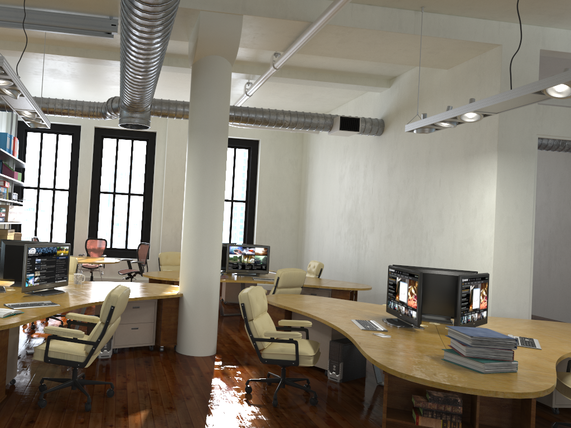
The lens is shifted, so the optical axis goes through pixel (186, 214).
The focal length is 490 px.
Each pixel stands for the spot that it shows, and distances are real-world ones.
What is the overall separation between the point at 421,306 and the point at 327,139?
7.64 m

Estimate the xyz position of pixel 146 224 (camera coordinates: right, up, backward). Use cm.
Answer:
(-103, -28, -1279)

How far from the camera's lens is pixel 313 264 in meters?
9.91

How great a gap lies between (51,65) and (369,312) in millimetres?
7085

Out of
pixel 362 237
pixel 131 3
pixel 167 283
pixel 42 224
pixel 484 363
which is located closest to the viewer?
pixel 484 363

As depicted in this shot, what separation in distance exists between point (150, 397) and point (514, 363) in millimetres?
2884

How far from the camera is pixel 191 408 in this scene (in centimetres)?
433

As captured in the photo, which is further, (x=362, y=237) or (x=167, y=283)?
(x=362, y=237)

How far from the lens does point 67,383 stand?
14.2ft

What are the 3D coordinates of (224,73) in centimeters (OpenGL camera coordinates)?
(48, 176, -617)

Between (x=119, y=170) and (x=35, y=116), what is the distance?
13.1 m

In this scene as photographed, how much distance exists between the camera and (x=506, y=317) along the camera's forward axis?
630 cm

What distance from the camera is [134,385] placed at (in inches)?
191

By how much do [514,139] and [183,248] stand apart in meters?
4.48

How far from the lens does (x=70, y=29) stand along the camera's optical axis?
6128mm

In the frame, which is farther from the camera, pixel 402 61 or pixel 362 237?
pixel 362 237

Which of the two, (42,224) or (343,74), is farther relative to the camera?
(42,224)

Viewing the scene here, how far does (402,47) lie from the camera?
664cm

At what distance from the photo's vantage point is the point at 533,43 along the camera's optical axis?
252 inches

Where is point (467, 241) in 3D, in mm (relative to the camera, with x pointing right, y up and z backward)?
(3838, -370, -6772)

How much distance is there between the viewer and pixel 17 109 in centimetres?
603

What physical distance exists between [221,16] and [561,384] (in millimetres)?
4969

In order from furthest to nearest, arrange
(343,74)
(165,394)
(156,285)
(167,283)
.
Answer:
(343,74), (167,283), (156,285), (165,394)
